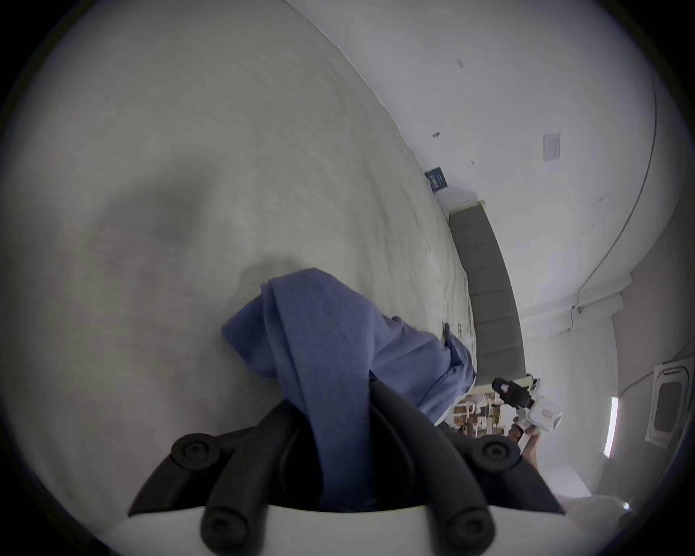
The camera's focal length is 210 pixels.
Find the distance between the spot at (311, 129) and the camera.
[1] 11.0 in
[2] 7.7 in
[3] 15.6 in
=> [2]
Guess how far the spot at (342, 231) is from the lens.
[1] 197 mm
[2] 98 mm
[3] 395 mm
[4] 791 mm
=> [1]
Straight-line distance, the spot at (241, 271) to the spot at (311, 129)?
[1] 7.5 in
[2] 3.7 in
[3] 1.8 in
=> [1]
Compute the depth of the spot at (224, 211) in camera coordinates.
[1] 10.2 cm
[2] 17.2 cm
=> [1]
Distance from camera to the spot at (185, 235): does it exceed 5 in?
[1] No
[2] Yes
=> [1]
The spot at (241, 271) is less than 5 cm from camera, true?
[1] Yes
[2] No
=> [2]
